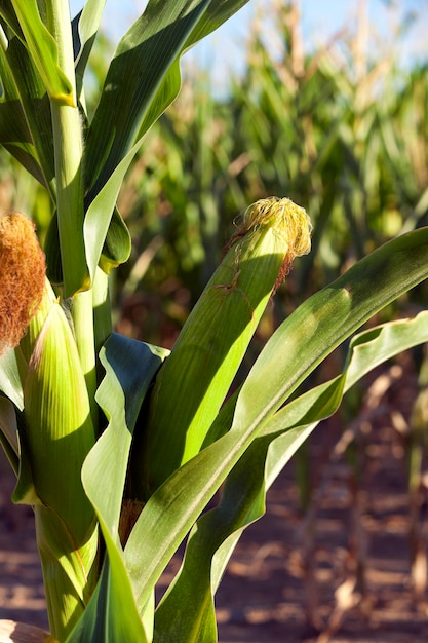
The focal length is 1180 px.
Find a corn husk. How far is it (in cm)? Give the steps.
Location: (218, 338)
Edge pixels: (138, 492), (287, 200)
Size in pixels = √((287 − 138)² + (492 − 200)²) = 328 px
Actual size ≈ 23.9 cm
Depth = focal length × actual size ÷ size in pixels = 1180 × 23.9 ÷ 328 = 86.0 cm
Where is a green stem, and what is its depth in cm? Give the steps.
Location: (86, 344)
Edge pixels: (80, 293), (95, 429)
Size in pixels = √((95 − 80)² + (429 − 293)²) = 137 px
Actual size ≈ 10.1 cm
Depth = focal length × actual size ÷ size in pixels = 1180 × 10.1 ÷ 137 = 87.0 cm
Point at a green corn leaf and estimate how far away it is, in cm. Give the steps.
Location: (110, 484)
Edge pixels: (107, 641), (125, 339)
Size in pixels = √((125 − 107)² + (641 − 339)²) = 303 px
Actual size ≈ 20.4 cm
Depth = focal length × actual size ÷ size in pixels = 1180 × 20.4 ÷ 303 = 79.4 cm
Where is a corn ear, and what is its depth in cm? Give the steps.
Location: (56, 463)
Edge pixels: (47, 285), (66, 636)
Size in pixels = √((66 − 47)² + (636 − 285)²) = 352 px
Actual size ≈ 25.0 cm
Depth = focal length × actual size ÷ size in pixels = 1180 × 25.0 ÷ 352 = 83.8 cm
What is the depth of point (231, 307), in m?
0.852
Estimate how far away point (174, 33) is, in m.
0.872
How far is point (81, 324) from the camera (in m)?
0.866
